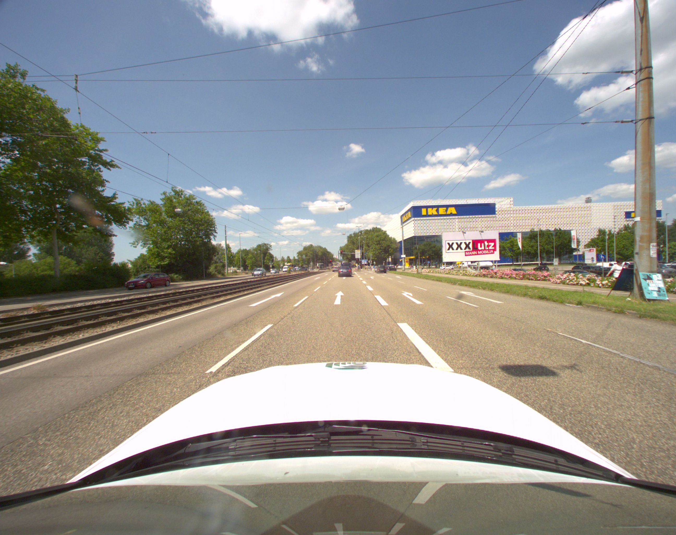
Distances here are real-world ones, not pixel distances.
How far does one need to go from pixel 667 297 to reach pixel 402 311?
10062mm

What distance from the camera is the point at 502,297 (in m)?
11.3

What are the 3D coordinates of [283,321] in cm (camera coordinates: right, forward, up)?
(-164, 702, -152)

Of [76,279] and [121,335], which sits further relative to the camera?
[76,279]

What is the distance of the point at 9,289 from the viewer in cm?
1901

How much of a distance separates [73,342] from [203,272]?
47.6m

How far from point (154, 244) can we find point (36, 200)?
49.7 feet

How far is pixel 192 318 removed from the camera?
308 inches

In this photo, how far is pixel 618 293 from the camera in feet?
34.9

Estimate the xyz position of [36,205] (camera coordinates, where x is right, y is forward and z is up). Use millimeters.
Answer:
(-25616, 21129, 5005)

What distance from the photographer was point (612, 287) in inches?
354

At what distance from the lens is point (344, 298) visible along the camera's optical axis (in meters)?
11.5

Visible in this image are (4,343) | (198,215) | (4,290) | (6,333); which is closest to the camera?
(4,343)

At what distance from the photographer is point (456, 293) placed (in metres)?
13.0

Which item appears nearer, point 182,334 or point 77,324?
point 182,334

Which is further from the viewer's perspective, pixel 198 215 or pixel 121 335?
pixel 198 215

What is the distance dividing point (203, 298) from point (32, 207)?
71.1 ft

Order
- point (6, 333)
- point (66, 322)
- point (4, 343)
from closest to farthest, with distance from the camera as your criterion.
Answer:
point (4, 343) < point (6, 333) < point (66, 322)

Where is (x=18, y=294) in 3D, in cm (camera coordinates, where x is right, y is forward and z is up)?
(-2502, 1950, -218)

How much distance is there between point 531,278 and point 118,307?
27.2 metres

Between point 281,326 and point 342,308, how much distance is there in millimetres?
3055

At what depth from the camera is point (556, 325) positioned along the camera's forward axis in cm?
611

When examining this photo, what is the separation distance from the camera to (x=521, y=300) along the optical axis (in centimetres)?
1019
